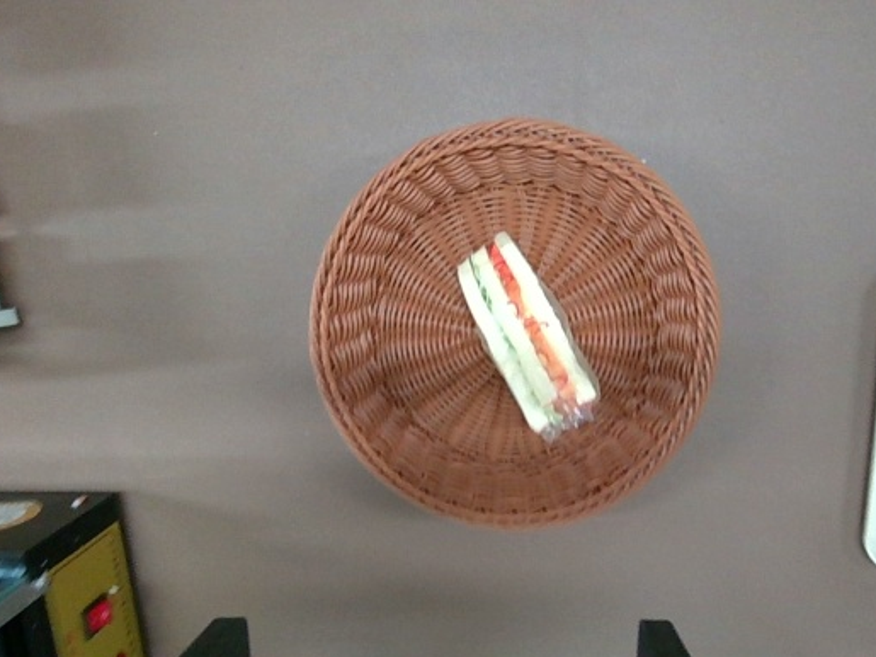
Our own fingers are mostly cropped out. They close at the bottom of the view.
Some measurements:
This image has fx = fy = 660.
hand lined up w/ the reddish-brown wicker basket at <419, 400> to within 3 cm? Answer yes or no.
=> no
What's the depth to the reddish-brown wicker basket at <419, 400>? Tell me briefly.
=> Estimated at 53.2 cm.
